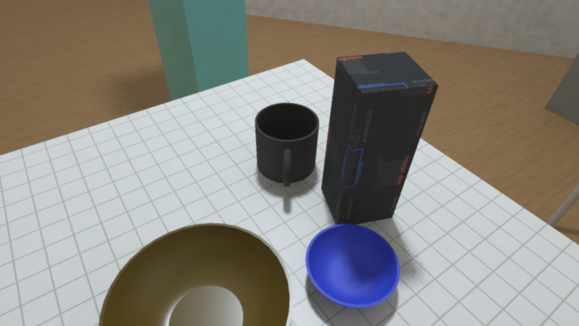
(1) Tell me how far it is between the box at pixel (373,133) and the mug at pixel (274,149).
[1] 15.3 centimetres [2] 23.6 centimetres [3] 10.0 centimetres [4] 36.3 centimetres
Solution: [1]
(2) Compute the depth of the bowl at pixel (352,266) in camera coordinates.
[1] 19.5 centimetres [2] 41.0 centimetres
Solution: [2]
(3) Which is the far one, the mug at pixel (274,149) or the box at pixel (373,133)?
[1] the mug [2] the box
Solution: [1]
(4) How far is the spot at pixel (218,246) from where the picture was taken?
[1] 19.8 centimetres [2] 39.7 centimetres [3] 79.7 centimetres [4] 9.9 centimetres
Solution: [2]
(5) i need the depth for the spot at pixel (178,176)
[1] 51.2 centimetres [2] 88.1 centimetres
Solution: [1]
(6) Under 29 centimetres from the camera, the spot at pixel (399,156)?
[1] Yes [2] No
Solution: [2]
